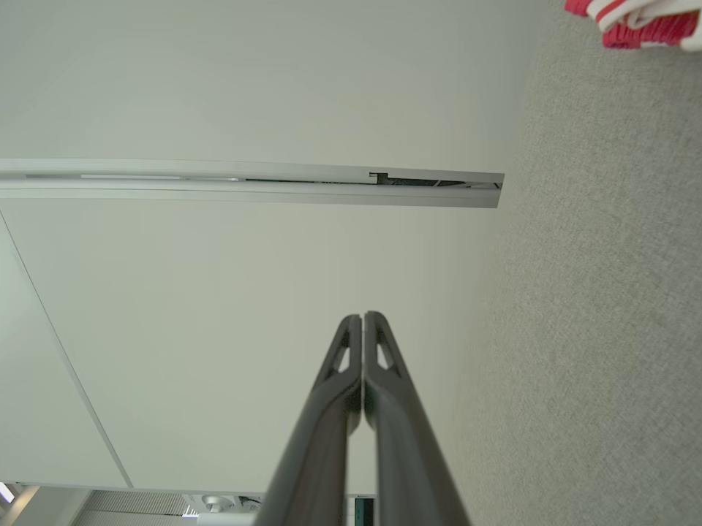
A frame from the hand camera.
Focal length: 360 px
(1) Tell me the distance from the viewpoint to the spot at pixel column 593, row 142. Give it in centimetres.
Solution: roughly 20.8 centimetres
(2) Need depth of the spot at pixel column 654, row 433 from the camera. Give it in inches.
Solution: roughly 5.7 inches
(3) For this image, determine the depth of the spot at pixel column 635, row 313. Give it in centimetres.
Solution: roughly 16.5 centimetres
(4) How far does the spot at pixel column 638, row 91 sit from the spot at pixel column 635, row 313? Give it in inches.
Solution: roughly 4.3 inches
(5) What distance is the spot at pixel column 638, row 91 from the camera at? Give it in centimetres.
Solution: roughly 17.6 centimetres
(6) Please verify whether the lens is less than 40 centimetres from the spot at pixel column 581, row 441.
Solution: yes
